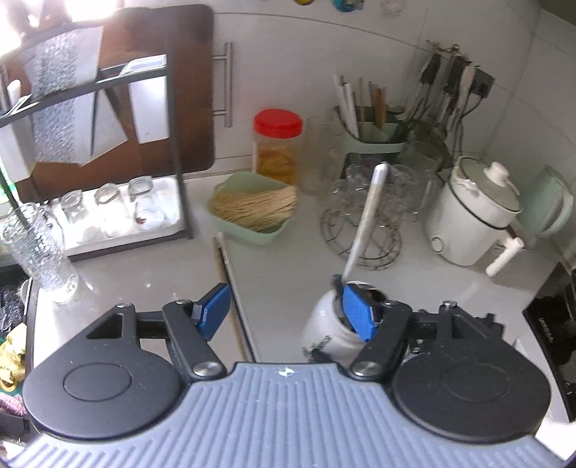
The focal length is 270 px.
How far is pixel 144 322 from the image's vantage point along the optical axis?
0.084 meters

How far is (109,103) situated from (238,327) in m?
0.357

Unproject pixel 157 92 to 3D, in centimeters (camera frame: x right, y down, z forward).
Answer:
(-15.7, -16.3, 27.1)

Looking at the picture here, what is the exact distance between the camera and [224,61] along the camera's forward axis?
389 millimetres

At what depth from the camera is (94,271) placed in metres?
0.379

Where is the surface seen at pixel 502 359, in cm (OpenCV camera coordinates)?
(6.0, 3.7, 5.0)

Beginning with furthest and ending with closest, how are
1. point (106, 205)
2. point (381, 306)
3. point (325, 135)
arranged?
point (325, 135)
point (106, 205)
point (381, 306)

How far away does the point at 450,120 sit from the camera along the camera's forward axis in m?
0.553

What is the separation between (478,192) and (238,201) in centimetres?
43.1

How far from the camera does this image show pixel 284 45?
41.9 cm

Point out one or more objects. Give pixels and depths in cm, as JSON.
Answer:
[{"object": "white table", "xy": [281, 266], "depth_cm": 45.4}]

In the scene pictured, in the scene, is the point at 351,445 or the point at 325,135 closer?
the point at 351,445

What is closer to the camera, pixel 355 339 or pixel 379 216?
pixel 355 339

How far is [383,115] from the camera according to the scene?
0.505 metres

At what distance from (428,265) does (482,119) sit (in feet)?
2.279

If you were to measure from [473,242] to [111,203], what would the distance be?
27.11 inches

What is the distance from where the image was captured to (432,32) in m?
0.461

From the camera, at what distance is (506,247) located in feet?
1.392
